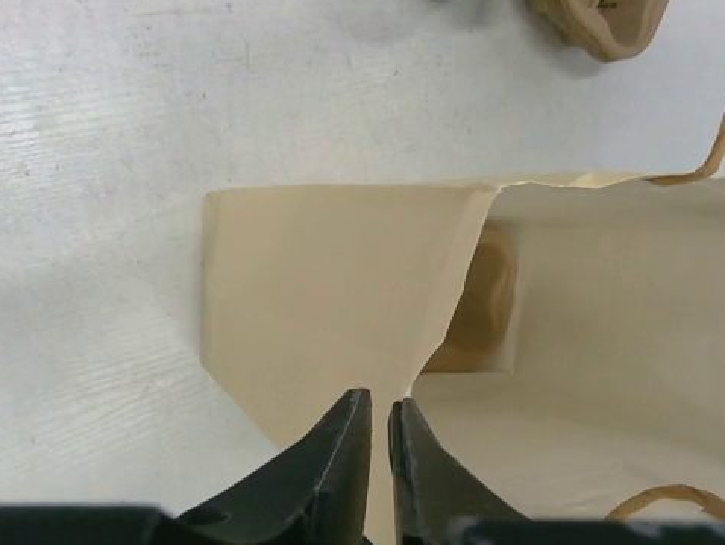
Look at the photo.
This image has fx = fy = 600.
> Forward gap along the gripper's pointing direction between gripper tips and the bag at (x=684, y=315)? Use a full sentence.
The forward offset of the bag at (x=684, y=315) from the gripper's fingertips along the gripper's pointing direction is 13.1 centimeters.
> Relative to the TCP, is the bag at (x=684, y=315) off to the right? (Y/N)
Y.
